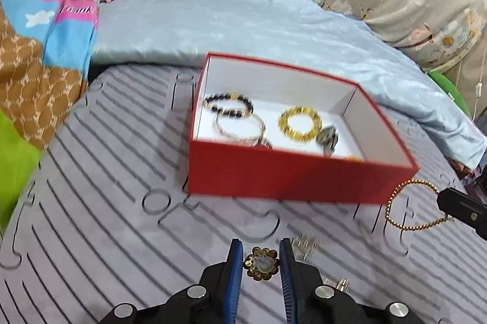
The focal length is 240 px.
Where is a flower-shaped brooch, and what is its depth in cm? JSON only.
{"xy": [263, 265], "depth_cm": 12.0}
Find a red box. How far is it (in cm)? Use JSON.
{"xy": [294, 170], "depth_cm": 20.0}
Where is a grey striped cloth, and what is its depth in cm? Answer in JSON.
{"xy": [106, 227], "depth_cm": 17.1}
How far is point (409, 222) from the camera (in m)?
0.26
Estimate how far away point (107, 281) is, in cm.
14.5
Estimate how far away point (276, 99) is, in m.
0.35
